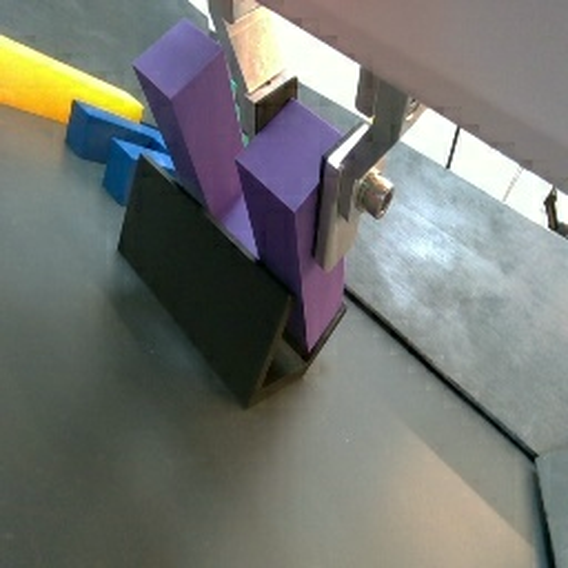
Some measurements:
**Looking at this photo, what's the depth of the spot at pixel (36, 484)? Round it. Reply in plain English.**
Relative to the camera, the spot at pixel (36, 484) sits at a depth of 4 inches.

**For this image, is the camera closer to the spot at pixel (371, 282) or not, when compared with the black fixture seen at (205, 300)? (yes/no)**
No.

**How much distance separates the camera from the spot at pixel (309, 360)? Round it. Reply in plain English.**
The distance between the lens and the spot at pixel (309, 360) is 8 inches.

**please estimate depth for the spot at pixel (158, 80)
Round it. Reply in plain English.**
The camera sees the spot at pixel (158, 80) at a depth of 6 inches.

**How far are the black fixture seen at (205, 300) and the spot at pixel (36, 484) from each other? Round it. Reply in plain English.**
distance from the black fixture seen at (205, 300) to the spot at pixel (36, 484) is roughly 4 inches

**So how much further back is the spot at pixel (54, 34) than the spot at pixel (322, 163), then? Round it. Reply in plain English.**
The extra depth of the spot at pixel (54, 34) over the spot at pixel (322, 163) is 11 inches.

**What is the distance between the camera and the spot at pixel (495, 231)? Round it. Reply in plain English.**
In this image, the depth of the spot at pixel (495, 231) is roughly 16 inches.

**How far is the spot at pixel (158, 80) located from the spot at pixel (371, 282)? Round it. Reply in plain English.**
Taking depth into account, the spot at pixel (158, 80) and the spot at pixel (371, 282) are 11 inches apart.

